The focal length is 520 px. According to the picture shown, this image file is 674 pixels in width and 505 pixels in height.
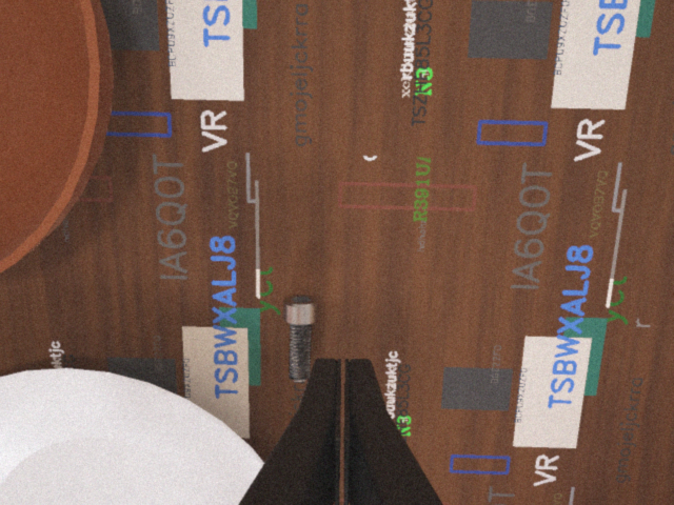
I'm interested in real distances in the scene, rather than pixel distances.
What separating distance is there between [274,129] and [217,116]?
2.4 cm

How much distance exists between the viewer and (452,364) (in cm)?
23.8

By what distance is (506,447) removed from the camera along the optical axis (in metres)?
0.247

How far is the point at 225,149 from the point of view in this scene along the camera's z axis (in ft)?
0.715

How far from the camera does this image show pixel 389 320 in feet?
0.767

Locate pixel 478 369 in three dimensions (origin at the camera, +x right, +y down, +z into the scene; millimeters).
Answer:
(65, 54, 238)

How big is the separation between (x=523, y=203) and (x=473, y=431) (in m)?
0.110

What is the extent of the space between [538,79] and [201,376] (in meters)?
0.195

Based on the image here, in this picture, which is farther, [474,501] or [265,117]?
[474,501]

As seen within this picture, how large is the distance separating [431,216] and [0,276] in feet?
0.632

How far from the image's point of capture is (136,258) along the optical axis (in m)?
0.229

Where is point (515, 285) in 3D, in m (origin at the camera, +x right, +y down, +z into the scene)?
(0.079, 0.015, 0.229)

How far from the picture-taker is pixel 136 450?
24.7 centimetres

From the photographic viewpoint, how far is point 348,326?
235 millimetres

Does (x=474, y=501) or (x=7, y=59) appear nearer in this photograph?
(x=7, y=59)

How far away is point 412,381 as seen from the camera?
240 mm
